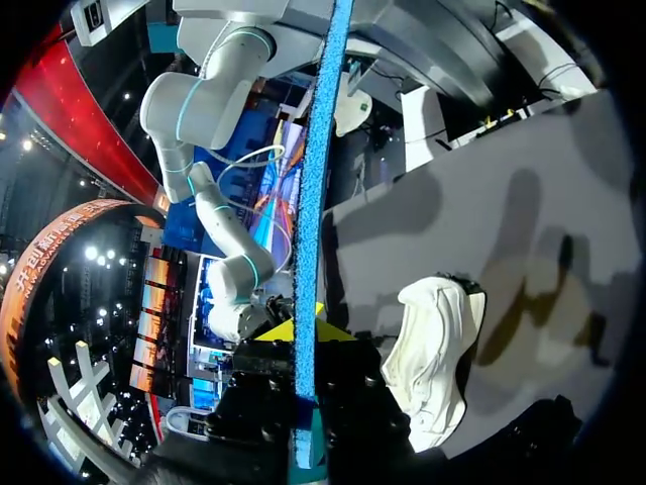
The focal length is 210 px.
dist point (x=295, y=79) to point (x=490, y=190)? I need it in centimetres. about 238.1 centimetres
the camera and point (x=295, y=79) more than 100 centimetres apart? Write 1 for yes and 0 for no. 1
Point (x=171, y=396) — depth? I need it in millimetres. about 4271 millimetres
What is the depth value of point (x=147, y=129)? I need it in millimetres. about 248 millimetres
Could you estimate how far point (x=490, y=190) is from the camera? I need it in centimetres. about 23.5 centimetres
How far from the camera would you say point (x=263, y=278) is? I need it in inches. about 20.4 inches
